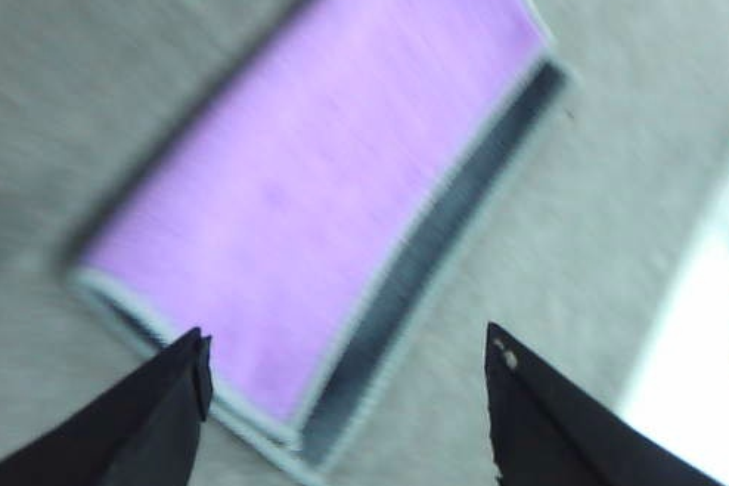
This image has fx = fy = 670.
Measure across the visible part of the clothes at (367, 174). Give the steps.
True size ≈ 13.0 cm
Endpoints: (240, 63), (453, 249)
Size in pixels = √((453 − 240)² + (249 − 63)²) = 283 px
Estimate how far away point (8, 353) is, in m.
0.216
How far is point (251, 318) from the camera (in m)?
0.248
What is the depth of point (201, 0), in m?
0.266
